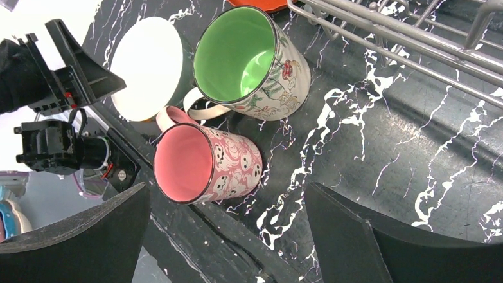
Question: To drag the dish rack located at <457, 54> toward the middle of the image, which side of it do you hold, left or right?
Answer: left

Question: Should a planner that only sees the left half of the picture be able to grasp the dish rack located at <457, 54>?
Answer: no

